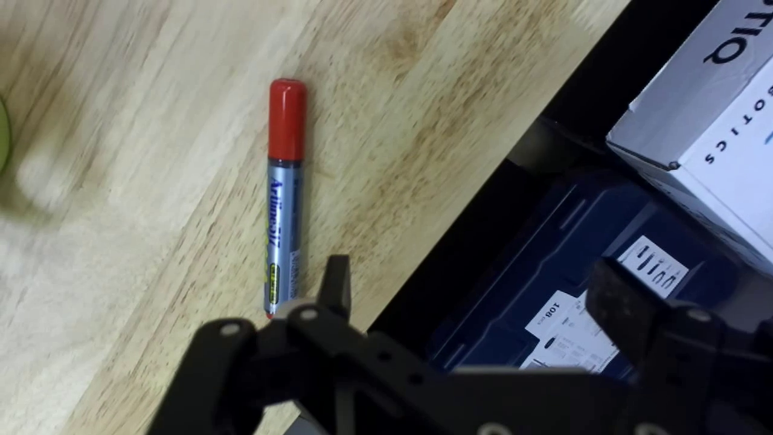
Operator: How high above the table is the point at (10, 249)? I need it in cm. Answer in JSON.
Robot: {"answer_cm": 0.0}
